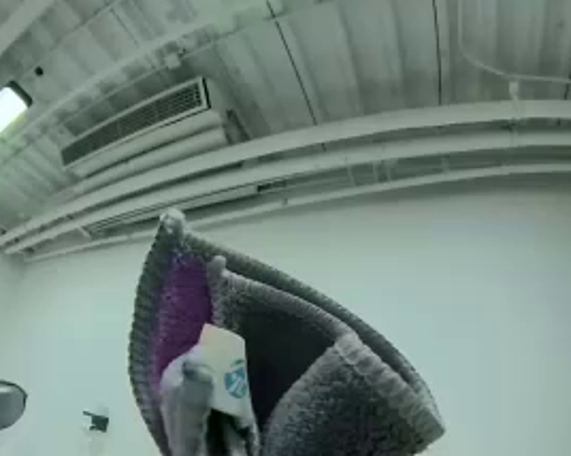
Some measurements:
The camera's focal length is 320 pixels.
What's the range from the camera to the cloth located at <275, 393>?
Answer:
0.08m
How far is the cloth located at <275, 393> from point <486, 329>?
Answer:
1.53m
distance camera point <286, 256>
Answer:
1.84m
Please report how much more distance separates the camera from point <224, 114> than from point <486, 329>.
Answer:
0.51m
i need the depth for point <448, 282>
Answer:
1.45m
